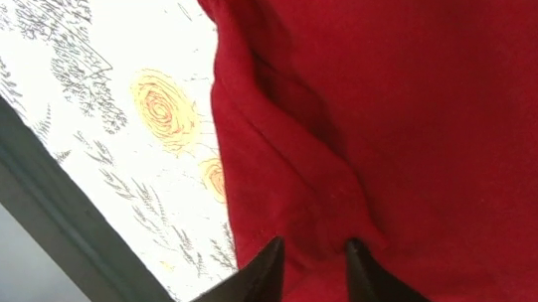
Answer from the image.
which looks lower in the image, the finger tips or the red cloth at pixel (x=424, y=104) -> The finger tips.
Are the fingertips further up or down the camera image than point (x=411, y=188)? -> Down.
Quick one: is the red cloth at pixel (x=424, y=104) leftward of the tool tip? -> No.
